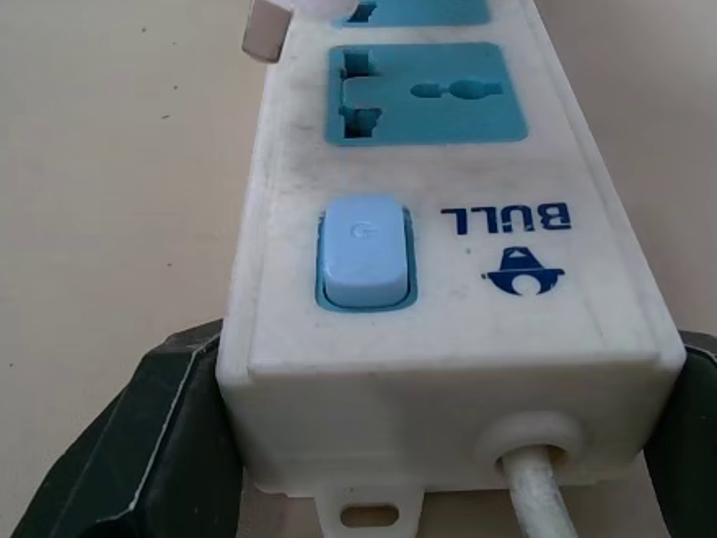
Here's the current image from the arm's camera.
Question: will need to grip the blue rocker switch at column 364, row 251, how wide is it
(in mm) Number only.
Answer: 11

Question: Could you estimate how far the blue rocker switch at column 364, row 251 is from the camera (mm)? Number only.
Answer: 80

